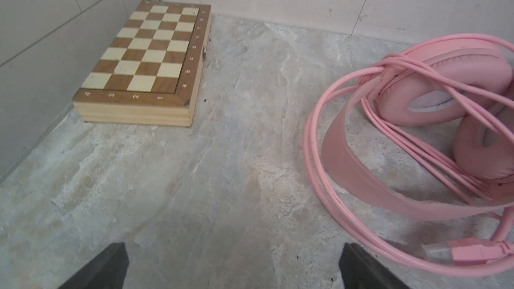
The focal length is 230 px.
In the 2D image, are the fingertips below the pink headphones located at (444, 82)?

Yes.

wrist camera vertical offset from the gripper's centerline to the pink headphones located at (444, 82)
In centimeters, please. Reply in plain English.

On the wrist cam picture, the pink headphones are away from where the fingers aim, vertically, by 3.1 cm up.

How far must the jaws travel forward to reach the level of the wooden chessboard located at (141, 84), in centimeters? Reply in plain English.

Along the gripper's pointing direction, the wooden chessboard lies ahead of the fingertips by 18.2 cm.

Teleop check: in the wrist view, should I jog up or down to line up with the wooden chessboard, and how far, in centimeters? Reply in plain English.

Looking through the wrist camera, the vertical separation between the gripper's forward line and the wooden chessboard is 1.2 cm up.

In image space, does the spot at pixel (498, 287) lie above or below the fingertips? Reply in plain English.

The spot at pixel (498, 287) appears below the fingertips in the picture.

